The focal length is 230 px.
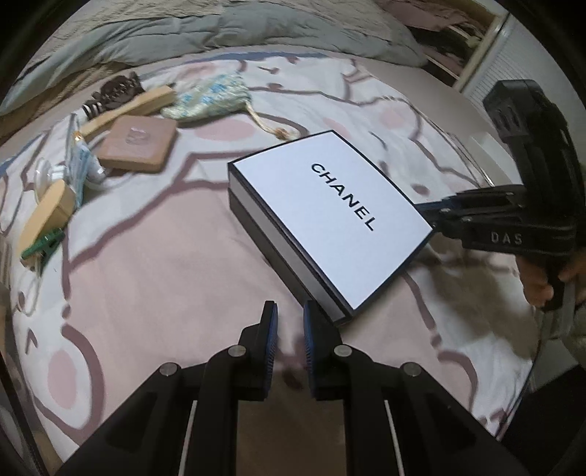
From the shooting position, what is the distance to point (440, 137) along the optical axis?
0.291 metres

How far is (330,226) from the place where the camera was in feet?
0.379

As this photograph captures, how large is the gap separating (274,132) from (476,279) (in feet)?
0.895

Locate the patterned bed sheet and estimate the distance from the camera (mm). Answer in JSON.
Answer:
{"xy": [164, 278], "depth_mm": 131}

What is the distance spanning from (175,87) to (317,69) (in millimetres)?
252

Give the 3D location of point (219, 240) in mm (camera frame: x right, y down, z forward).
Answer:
(-49, -8, 151)

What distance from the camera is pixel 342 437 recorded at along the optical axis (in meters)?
0.103

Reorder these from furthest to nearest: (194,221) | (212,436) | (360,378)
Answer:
(194,221) → (360,378) → (212,436)

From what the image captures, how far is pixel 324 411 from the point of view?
0.111 m

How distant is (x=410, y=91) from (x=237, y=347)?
2.313 ft

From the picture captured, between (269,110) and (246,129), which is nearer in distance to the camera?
(246,129)

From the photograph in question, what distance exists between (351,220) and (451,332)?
0.141 m

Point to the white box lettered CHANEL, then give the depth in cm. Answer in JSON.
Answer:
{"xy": [329, 216], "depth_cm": 11.8}

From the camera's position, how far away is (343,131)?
0.804ft

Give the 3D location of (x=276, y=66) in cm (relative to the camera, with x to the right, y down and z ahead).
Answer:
(-2.4, -31.4, 28.6)

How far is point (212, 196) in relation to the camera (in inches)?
6.56

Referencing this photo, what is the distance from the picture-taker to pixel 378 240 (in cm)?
11.7

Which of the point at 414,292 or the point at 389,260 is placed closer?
the point at 389,260

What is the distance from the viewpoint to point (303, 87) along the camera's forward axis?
0.281 metres
